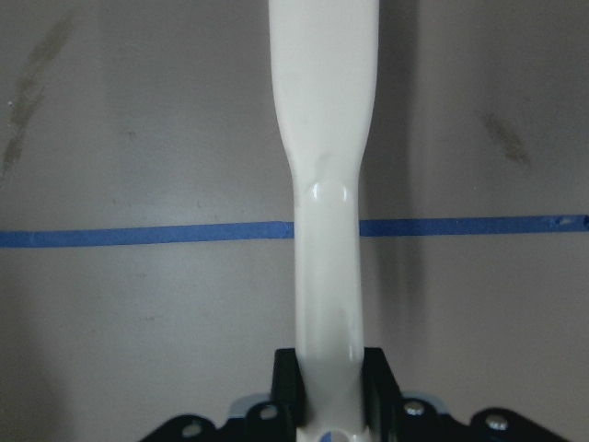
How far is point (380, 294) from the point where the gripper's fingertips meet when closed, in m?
0.096

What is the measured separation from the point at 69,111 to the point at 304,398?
0.658ft

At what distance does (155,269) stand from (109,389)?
0.271 ft

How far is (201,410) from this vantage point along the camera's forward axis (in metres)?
0.261

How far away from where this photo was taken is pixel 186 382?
0.848ft

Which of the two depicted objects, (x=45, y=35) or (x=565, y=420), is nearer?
(x=45, y=35)

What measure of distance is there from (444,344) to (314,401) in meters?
0.134

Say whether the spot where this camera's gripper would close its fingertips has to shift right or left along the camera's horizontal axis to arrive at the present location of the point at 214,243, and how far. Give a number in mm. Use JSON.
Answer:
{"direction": "left", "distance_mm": 59}

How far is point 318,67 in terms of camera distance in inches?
5.99

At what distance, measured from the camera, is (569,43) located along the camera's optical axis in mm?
228

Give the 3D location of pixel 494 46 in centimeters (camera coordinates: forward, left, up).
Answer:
(22.9, -10.6, 9.3)

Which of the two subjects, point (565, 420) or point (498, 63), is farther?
point (565, 420)

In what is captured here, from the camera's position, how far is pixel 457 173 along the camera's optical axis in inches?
9.38

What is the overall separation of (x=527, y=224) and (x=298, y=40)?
17.1 centimetres

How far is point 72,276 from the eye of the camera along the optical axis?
253 millimetres

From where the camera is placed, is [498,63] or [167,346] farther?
[167,346]

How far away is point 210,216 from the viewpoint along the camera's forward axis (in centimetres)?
24.5

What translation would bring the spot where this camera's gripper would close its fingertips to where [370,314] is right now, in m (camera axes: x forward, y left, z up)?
(0.089, -0.031, 0.003)

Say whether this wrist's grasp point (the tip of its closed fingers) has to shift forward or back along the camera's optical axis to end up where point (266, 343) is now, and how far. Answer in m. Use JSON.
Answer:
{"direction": "forward", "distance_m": 0.093}

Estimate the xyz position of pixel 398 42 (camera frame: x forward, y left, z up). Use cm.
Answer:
(22.9, -5.4, 9.5)

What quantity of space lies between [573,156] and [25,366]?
345 mm

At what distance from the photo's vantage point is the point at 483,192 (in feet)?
0.786

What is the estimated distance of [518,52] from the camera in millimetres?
229

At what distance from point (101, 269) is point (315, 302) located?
160mm

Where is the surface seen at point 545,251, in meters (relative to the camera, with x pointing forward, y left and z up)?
(0.242, -0.141, -0.018)
